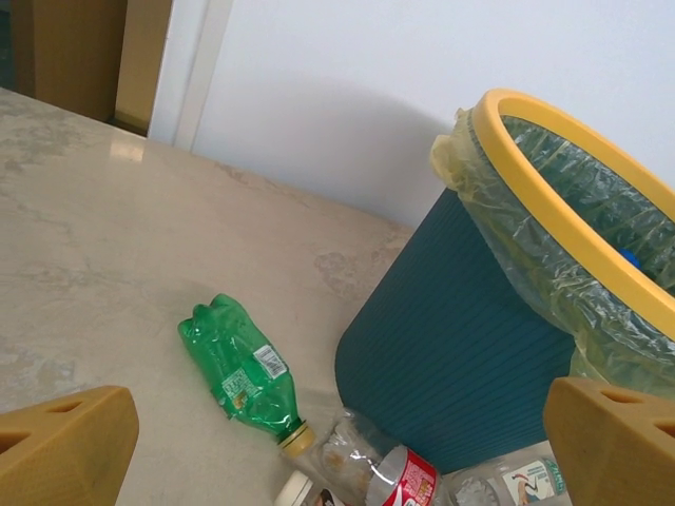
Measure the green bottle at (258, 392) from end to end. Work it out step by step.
Real size ≈ 16.0 cm
Opposite edges: (197, 304), (300, 452)
Apparent size = √((300 − 197)² + (452 − 304)²) = 180 px
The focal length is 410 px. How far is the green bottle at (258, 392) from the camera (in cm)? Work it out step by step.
Depth = focal length × real size / apparent size = 410 × 16.0 / 180 = 36.4 cm
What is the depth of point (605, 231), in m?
0.411
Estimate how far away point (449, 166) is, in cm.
28.2
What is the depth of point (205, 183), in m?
0.558
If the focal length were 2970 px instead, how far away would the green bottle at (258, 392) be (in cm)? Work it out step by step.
Depth = focal length × real size / apparent size = 2970 × 16.0 / 180 = 264.0 cm
